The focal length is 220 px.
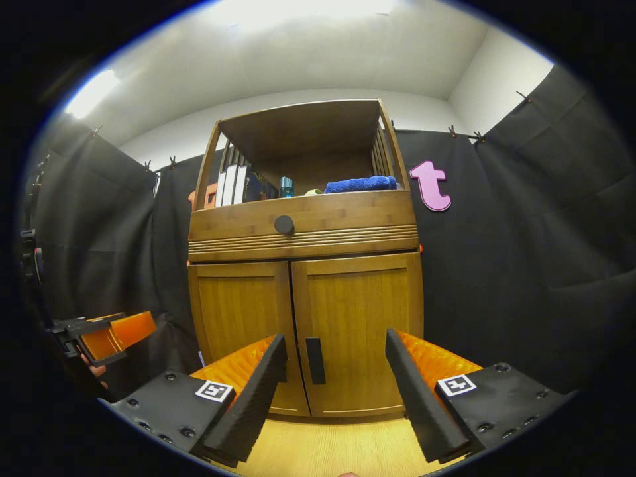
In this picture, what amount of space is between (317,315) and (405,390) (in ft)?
1.19

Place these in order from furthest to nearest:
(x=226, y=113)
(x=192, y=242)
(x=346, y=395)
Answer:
(x=226, y=113) → (x=192, y=242) → (x=346, y=395)

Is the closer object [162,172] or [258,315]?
[258,315]

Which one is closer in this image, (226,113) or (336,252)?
(336,252)

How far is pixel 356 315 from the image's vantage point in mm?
415

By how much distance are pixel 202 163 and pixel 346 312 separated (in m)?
0.66

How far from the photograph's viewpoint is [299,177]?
36.60 inches

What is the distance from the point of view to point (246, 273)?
46.1 cm

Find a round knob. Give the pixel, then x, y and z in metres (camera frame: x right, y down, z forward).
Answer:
(284, 224), at (-0.069, -0.032, 0.436)

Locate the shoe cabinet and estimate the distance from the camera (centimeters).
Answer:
[305,265], 44.7 centimeters

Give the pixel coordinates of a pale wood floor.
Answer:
(335, 450)

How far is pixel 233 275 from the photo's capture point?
46.2cm

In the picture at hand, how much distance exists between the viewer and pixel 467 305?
0.76m

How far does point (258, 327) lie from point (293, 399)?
0.828ft

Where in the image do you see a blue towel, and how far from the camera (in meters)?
[362, 184], 0.506 meters

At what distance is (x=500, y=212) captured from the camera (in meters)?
0.79

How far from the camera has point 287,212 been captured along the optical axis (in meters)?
0.48

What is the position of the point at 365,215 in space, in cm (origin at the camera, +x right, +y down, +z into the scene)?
(10.5, -5.8, 46.1)

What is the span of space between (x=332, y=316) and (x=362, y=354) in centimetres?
12.5

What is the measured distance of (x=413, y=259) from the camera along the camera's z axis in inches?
16.49

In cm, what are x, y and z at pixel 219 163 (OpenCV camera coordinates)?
(-56.1, -48.2, 104.4)
